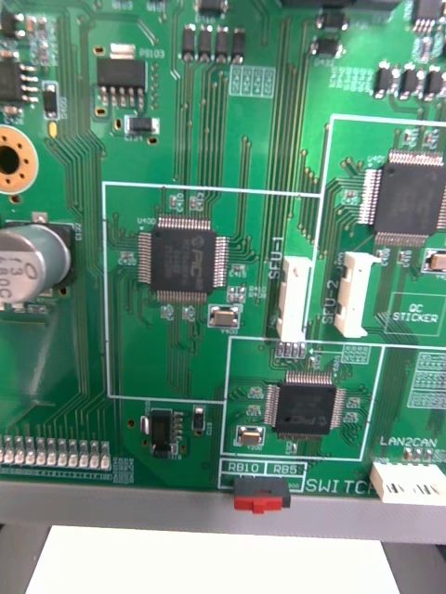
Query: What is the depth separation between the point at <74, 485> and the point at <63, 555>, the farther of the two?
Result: 14.2 cm, approximately.
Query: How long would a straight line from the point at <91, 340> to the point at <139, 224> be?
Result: I'd say 2.1 cm.
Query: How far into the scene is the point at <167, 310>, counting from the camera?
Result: Roughly 6.0 cm from the viewpoint.
